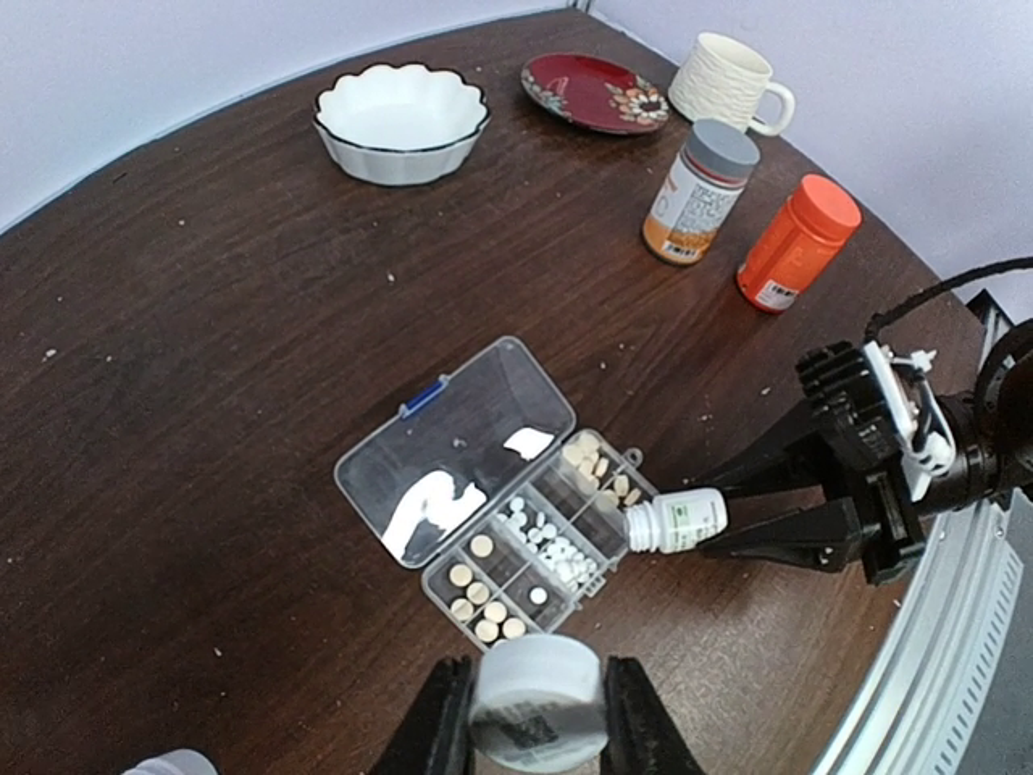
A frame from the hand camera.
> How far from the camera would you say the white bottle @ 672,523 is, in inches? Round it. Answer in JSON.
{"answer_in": 10}
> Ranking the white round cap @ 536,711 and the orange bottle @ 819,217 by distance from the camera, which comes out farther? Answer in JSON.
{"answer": "orange bottle"}
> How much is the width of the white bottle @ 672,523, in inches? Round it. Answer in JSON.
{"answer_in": 1}
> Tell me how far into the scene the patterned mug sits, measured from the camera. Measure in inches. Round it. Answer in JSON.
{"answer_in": 19}
